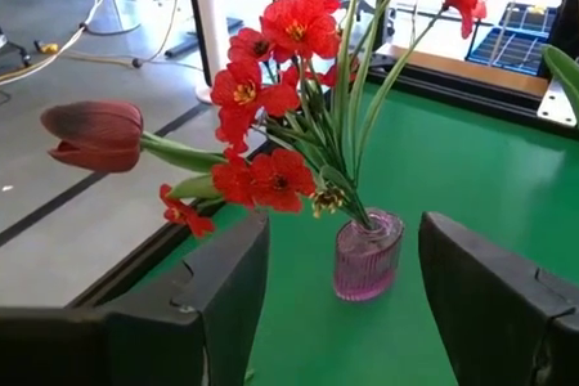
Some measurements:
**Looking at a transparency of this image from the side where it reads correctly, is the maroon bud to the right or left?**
Left

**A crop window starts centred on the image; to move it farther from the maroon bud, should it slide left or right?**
Right

